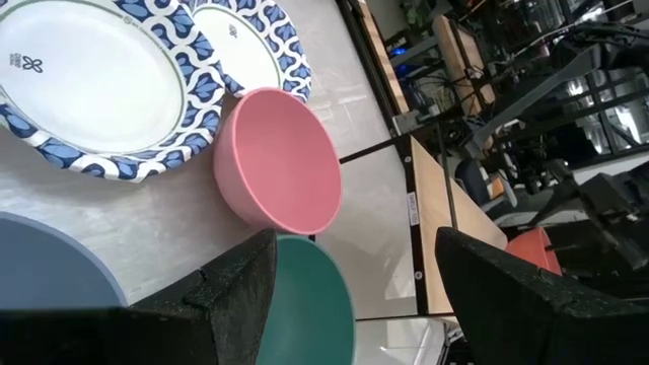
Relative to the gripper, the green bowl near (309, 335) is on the left.
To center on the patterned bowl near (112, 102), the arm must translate left.
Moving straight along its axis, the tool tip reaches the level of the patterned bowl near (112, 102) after 19.1 centimeters.
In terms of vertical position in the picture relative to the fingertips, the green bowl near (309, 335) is further down.
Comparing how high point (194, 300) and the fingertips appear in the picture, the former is lower.
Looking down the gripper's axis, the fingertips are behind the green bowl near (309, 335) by 17.0 centimeters.
